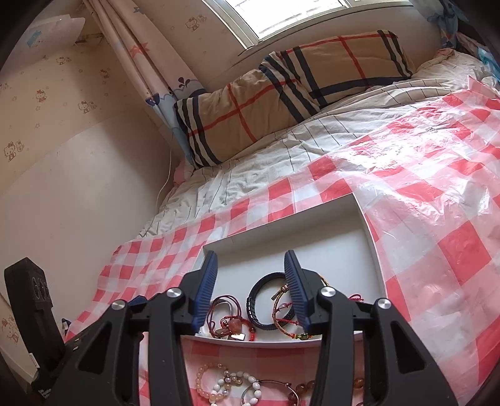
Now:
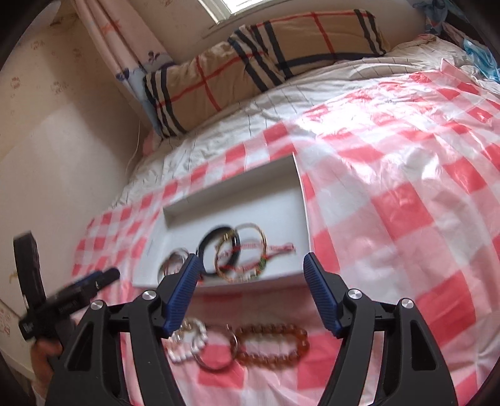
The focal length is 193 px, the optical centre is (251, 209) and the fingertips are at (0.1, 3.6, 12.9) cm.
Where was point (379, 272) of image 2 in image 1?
[447, 319]
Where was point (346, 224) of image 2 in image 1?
[414, 271]
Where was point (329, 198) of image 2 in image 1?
[394, 241]
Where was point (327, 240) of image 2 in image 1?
[396, 288]
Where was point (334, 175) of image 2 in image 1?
[396, 216]
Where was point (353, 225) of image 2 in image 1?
[422, 272]
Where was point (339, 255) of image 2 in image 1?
[409, 304]
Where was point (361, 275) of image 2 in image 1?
[430, 323]
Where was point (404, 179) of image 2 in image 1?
[464, 217]
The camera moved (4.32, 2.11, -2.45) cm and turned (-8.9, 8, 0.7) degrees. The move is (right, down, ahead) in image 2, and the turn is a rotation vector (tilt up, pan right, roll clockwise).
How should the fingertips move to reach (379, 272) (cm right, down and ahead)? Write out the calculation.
Match in image 1: (447, 319)
Lens distortion: too large to triangulate
Depth ≈ 13.2 cm
Right of the camera ≈ 11.0 cm
Down from the camera ≈ 5.4 cm
From the fingertips = (right, down, depth) − fingertips = (11.0, 5.4, 13.2) − (0.1, 3.6, 12.9) = (10.9, 1.8, 0.3) cm
Is that point where the fingertips would close? no
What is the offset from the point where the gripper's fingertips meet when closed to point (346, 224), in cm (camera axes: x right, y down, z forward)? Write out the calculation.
Match in image 1: (414, 271)
Lens distortion: too large to triangulate
Depth ≈ 18.2 cm
Right of the camera ≈ 9.9 cm
Down from the camera ≈ 1.6 cm
From the fingertips = (right, down, depth) − fingertips = (9.9, 1.6, 18.2) − (0.1, 3.6, 12.9) = (9.8, -2.0, 5.3) cm
Is that point where the fingertips would close? no
